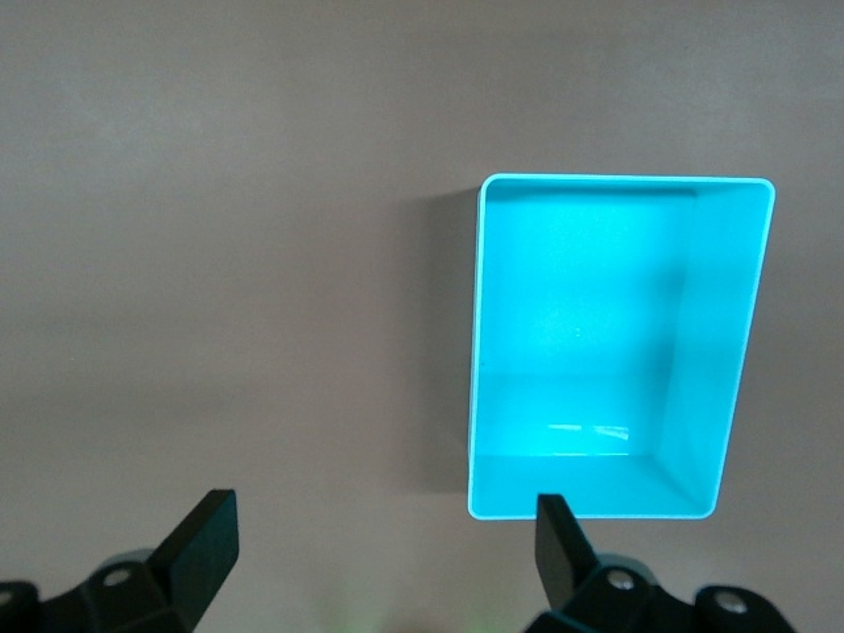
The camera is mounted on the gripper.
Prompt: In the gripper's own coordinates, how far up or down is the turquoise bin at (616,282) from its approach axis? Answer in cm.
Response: Move the gripper 5.4cm up.

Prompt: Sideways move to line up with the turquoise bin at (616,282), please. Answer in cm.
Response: Around 21.2cm to the right.

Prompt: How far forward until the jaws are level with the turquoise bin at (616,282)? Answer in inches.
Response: Still 14.6in.

